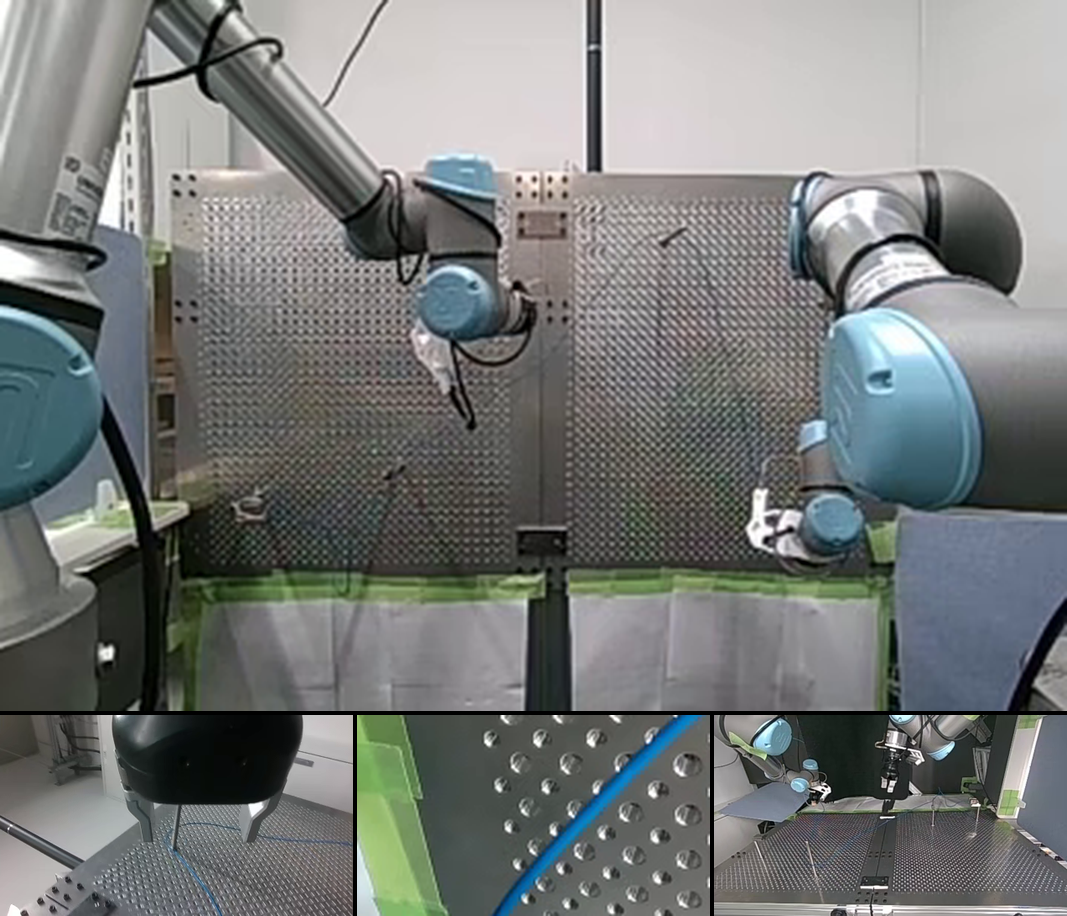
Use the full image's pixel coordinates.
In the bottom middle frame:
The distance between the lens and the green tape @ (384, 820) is 28 centimeters.
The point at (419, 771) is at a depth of 26 centimeters.
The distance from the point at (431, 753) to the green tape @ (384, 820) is 5 centimeters.
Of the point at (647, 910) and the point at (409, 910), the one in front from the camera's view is the point at (647, 910).
